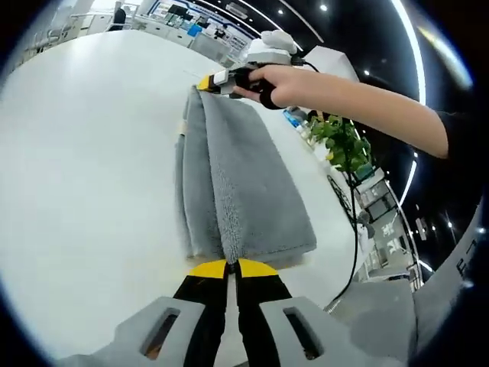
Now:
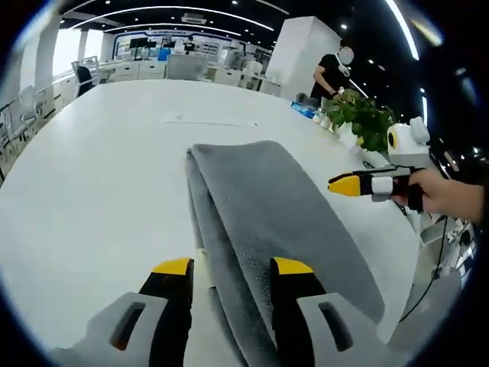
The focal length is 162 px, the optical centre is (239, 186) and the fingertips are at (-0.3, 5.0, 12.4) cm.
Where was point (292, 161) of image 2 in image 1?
[268, 135]
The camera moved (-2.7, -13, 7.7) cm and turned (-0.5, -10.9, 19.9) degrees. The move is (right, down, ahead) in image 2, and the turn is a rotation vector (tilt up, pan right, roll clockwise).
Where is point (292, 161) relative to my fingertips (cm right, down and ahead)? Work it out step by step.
Same point in image 1: (268, 135)
Lens distortion: too large to triangulate
Depth by eye ≈ 27.6 cm
Right of the camera ≈ 9.4 cm
Down from the camera ≈ -4.4 cm
Offset = (right, down, depth) − fingertips = (9.4, -4.4, 27.6) − (-0.3, 5.0, 12.4) = (9.7, -9.4, 15.2) cm
Between the fingers? no
